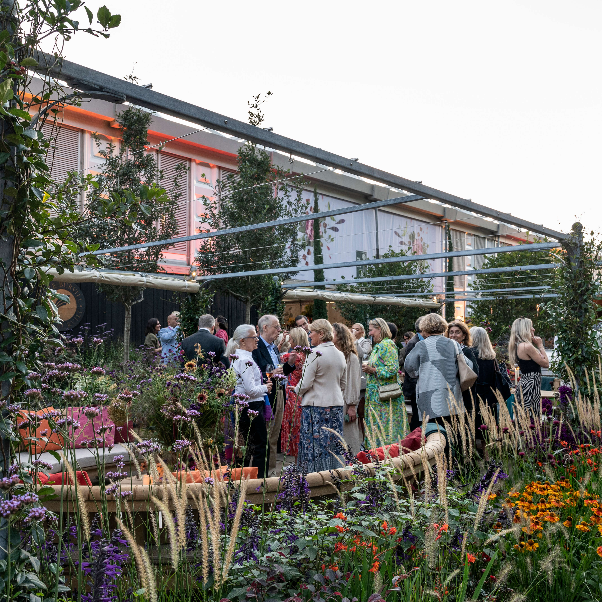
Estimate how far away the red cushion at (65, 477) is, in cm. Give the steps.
Opposite edges: (37, 477), (89, 478)
True size ≈ 25.6 cm
Size in pixels = √((89 − 37)² + (478 − 477)²) = 52 px
Focal length ≈ 570 px
Distance = focal length × true size / size in pixels = 570 × 25.6 / 52 = 280.6 cm
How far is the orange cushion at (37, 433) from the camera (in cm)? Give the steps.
Opposite edges: (40, 409), (40, 453)
True size ≈ 13.7 cm
Size in pixels = 453 − 409 = 44 px
Distance = focal length × true size / size in pixels = 570 × 13.7 / 44 = 177.5 cm
